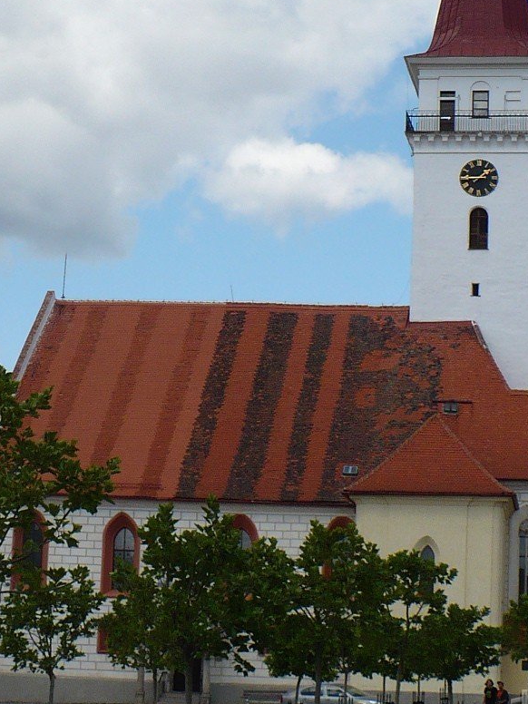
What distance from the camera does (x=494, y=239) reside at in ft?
190

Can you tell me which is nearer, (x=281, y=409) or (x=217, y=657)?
(x=217, y=657)

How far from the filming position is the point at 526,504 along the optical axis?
5203 centimetres

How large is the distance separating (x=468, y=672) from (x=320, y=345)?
69.4 feet

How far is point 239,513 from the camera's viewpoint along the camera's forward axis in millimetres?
52635

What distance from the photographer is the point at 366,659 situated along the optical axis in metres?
26.7

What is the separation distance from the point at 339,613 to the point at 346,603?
0.30 meters

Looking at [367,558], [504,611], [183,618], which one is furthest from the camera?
[504,611]

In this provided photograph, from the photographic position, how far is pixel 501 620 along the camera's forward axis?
1948 inches

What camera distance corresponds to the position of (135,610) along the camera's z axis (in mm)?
22420

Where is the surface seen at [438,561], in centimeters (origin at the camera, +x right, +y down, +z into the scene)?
(565, 675, 4996)

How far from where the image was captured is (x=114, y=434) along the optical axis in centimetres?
5488

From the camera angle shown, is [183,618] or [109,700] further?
[109,700]

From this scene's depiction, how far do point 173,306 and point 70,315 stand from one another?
4006 millimetres

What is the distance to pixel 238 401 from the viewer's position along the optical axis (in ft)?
181

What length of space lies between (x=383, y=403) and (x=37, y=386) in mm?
12724

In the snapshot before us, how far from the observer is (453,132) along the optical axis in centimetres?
5866

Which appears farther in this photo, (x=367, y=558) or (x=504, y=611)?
(x=504, y=611)

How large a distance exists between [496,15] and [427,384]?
15477 millimetres

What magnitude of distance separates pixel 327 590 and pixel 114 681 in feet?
98.4

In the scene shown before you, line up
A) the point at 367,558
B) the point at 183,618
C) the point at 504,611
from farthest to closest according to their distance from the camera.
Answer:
the point at 504,611 → the point at 367,558 → the point at 183,618

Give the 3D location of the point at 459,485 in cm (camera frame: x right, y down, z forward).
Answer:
(622, 425, 4902)

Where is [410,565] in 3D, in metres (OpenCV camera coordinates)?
(3.18, 4.63, 33.60)
